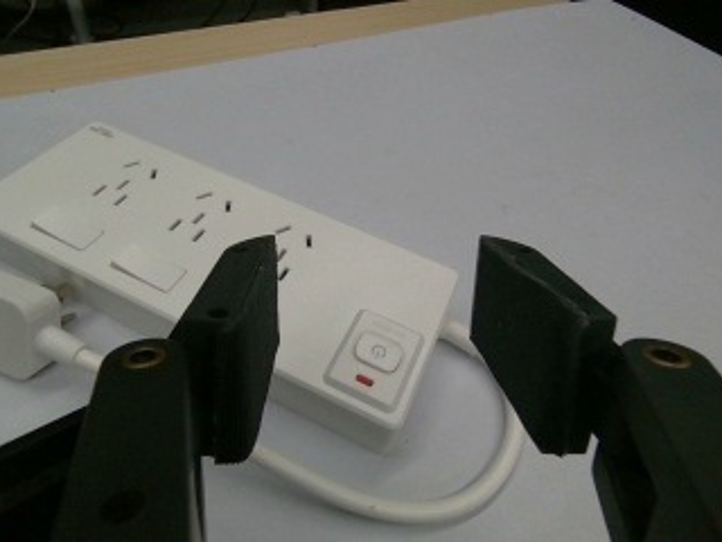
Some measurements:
[request] So is the power button at <375, 353> further from the camera than 40 centimeters, would you say?
[reply] no
[request] So is point <664, 278> further from the camera than 14 centimeters, would you say?
[reply] yes
[request] So is point <680, 362> further from the camera than 3 centimeters, would you say?
[reply] yes
[request] So is point <156, 172> further from the camera than 50 centimeters, would you say?
[reply] no
[request] So is point <452, 242> further from the camera than 16 centimeters, would you say?
[reply] yes
[request] So is point <714, 274> further from the camera than 15 centimeters, would you say?
[reply] yes
[request] Less than 30 centimeters between the lens and point <100, 170>?
[reply] yes
